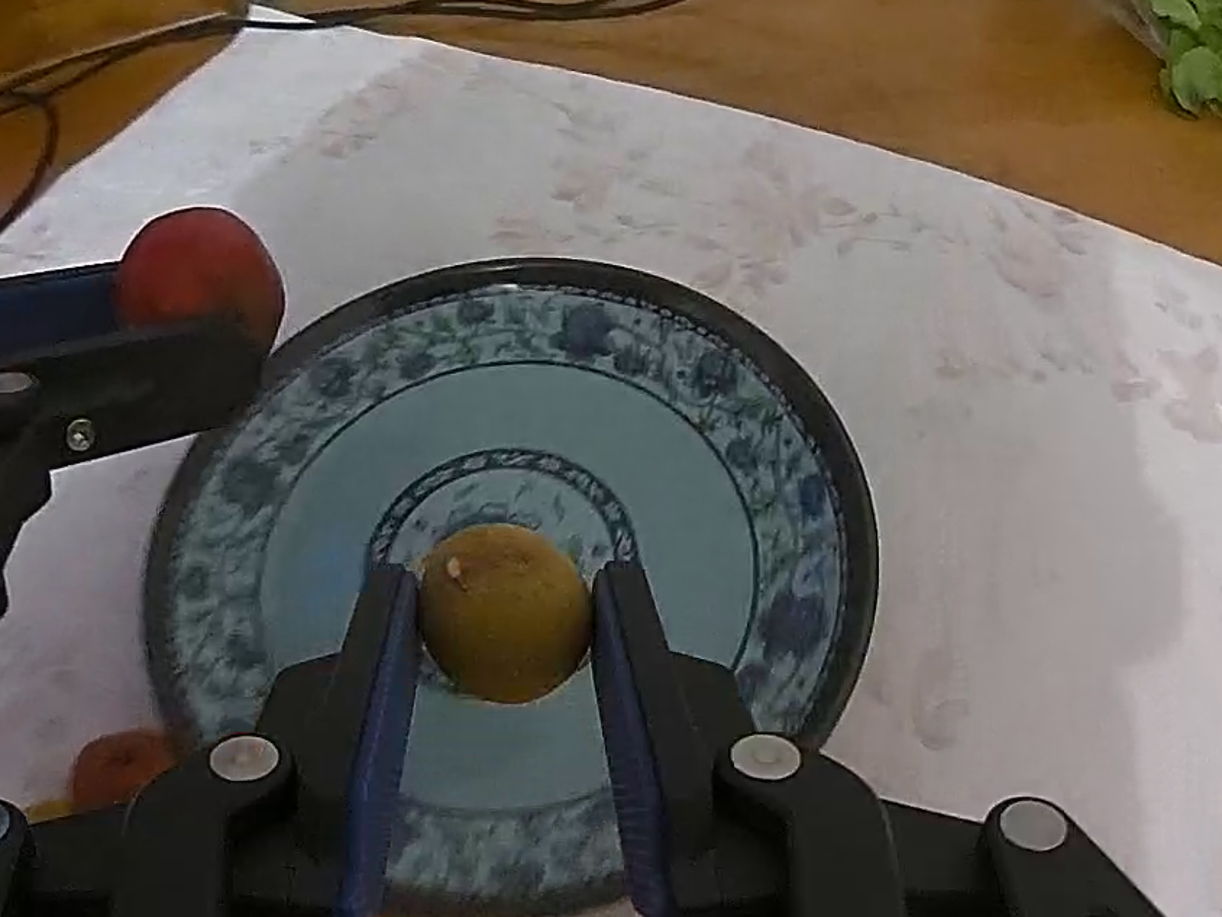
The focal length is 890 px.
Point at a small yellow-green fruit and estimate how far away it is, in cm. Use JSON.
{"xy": [504, 600], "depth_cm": 11.1}
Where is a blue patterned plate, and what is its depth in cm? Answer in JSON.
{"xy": [608, 410], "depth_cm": 23.7}
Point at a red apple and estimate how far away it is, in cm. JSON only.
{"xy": [199, 260], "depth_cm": 15.0}
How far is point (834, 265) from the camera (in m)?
0.267
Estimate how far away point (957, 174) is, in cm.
28.8
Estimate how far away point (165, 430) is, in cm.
13.5
